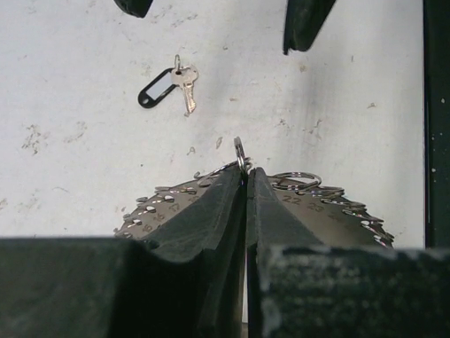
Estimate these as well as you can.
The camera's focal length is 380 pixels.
Operator: Is the black-headed key at column 168, row 87 within a radius of 0.3 m around the gripper fingertips?
Robot: yes
